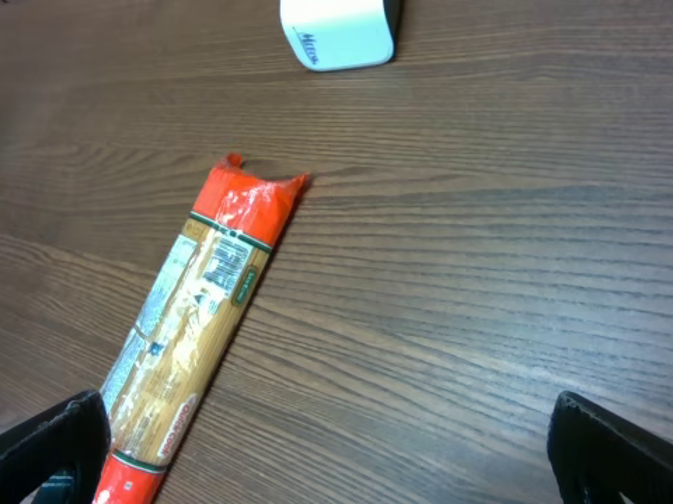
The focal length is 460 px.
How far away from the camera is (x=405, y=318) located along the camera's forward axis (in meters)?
0.308

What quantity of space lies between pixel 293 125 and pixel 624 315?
0.949ft

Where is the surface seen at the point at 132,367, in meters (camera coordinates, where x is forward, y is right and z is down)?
(0.340, -0.154, 0.087)

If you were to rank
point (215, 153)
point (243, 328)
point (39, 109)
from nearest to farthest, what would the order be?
point (243, 328), point (215, 153), point (39, 109)

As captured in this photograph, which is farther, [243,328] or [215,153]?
[215,153]

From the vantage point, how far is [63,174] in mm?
520

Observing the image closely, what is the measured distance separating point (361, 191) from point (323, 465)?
0.650 ft

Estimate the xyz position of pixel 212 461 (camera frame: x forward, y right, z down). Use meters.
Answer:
(0.331, -0.091, 0.154)

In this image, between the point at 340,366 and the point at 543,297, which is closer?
the point at 543,297

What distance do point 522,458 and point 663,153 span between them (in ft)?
0.662

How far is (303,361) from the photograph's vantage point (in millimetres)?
328

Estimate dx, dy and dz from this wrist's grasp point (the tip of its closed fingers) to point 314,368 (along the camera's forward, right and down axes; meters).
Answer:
(0.227, -0.013, 0.048)

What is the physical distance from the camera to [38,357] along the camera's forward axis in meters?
0.438

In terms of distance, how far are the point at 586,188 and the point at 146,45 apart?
1.659 ft

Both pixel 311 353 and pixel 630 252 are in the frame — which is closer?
pixel 630 252

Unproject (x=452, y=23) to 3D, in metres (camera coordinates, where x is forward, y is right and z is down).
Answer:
(0.372, 0.095, -0.188)

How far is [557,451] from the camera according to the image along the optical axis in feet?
0.307

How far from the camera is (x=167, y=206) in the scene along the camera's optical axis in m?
0.433

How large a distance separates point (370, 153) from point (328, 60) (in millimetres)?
99

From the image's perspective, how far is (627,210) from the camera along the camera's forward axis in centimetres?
27.6

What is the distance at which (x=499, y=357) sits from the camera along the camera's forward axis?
10.95 inches

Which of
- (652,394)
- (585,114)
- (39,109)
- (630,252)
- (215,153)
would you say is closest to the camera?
(652,394)

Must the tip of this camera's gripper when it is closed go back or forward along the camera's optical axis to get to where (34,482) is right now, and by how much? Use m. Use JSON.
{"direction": "back", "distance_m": 0.023}

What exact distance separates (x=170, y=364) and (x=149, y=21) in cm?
44.3

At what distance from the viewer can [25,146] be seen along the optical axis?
0.575 metres

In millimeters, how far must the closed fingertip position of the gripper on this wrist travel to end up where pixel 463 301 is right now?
219

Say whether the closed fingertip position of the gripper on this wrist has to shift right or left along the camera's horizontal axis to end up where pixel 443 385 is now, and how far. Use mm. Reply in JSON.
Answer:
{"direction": "right", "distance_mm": 69}
